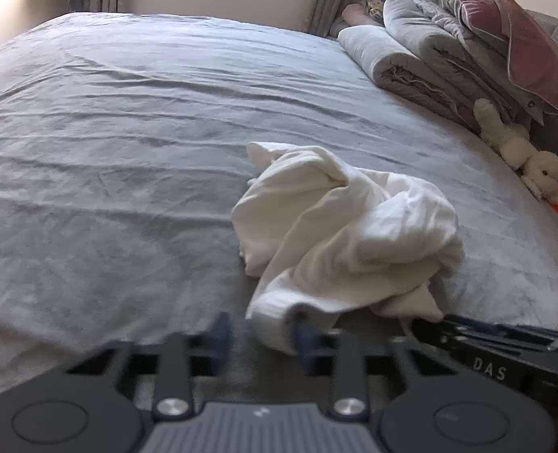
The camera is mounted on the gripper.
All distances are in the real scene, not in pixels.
[request] Report the point-to-point distance between pixel (285,185) and pixel (441,65).
[reply] ~0.745 m
[request] what depth is pixel (161,171) at
[reply] ~0.256 m
[request] Please tell me whether pixel (249,256) or pixel (76,45) is farther from the camera.
[reply] pixel (76,45)
[request] between pixel (327,165) and pixel (441,65) which is further from camera
[reply] pixel (441,65)
[request] How far away does pixel (324,198) sit from the point where this was shot?
[reply] ~0.188 m
[request] Depth to pixel (285,185), please.
[reply] ~0.204 m
